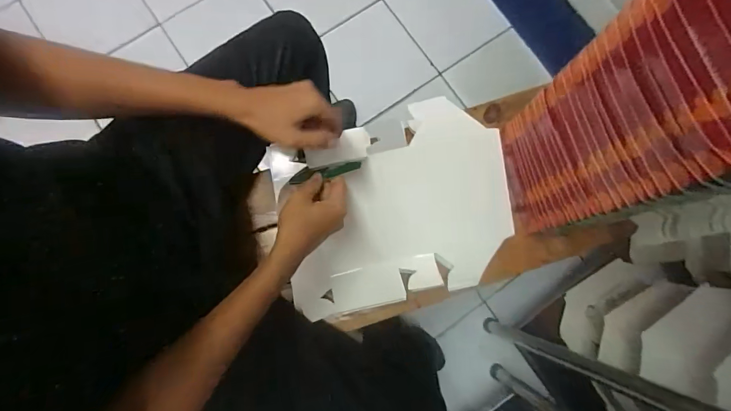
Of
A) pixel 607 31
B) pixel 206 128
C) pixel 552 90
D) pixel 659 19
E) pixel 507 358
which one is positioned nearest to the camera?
pixel 659 19

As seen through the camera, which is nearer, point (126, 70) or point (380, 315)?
point (126, 70)

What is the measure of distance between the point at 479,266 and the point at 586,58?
32.2cm

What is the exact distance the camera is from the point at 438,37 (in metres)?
1.265

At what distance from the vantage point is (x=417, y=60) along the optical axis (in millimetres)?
1117

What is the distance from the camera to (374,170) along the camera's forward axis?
0.575m

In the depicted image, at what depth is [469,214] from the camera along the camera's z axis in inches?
23.31

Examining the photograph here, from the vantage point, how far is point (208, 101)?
432 millimetres

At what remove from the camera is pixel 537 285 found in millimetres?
1068

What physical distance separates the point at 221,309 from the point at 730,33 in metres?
0.499

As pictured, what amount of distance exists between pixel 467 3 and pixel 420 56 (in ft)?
0.965

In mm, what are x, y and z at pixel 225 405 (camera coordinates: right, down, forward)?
(-188, 269, 517)

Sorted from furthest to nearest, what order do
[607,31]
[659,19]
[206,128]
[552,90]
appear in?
[206,128], [552,90], [607,31], [659,19]

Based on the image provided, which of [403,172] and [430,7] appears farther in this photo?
[430,7]

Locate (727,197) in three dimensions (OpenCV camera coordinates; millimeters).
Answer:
(404, -9, 430)

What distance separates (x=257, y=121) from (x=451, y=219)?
324 millimetres

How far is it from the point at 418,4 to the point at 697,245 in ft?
3.358

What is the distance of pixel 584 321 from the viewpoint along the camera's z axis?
36.92 inches

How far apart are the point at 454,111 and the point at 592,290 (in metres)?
0.726

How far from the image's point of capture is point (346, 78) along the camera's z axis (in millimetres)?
1184

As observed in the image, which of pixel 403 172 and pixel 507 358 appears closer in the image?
pixel 403 172

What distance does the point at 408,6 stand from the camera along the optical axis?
1261 mm

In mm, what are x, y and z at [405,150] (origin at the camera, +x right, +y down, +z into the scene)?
(58, -80, 556)
